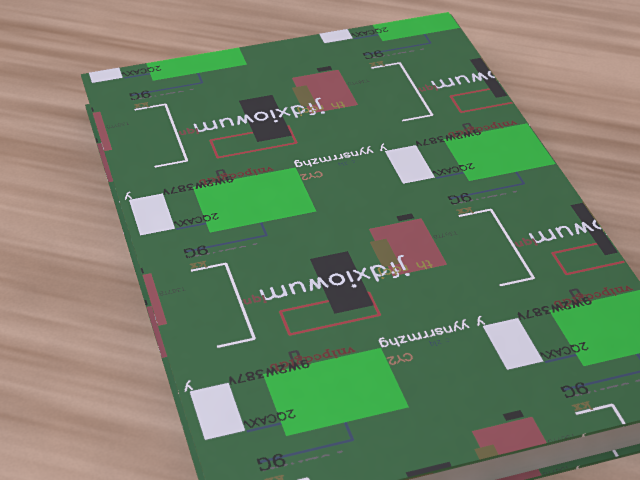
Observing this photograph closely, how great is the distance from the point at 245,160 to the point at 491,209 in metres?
0.072

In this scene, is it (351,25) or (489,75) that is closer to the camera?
(489,75)

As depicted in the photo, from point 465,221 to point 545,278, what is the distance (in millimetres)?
30

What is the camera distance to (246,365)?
33.6 centimetres

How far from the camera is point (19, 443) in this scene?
334 millimetres

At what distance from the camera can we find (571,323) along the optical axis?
0.347 meters

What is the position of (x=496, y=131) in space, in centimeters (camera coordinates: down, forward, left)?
(-3.2, 40.7, -5.2)

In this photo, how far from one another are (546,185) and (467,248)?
0.036 metres

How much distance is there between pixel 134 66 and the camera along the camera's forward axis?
1.423 ft

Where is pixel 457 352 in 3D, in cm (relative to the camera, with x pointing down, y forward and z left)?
(2.8, 33.9, -3.4)

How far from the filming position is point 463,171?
0.393 m

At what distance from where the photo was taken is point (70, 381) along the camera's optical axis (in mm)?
350

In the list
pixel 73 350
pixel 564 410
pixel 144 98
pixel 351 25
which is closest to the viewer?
pixel 564 410

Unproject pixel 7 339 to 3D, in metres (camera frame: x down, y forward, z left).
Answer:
(0.026, 0.361, 0.082)

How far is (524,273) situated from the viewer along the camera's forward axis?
14.20 inches

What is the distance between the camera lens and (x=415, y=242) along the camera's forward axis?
1.214ft

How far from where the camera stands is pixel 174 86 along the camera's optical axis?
0.425m

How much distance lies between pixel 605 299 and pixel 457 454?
0.066 metres

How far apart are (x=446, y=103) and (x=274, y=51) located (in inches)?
2.37

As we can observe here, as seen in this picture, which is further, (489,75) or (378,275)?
(489,75)

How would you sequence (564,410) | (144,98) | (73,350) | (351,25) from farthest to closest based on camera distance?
(351,25) → (144,98) → (73,350) → (564,410)

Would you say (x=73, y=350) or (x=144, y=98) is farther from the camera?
(x=144, y=98)

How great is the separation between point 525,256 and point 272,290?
0.068 meters
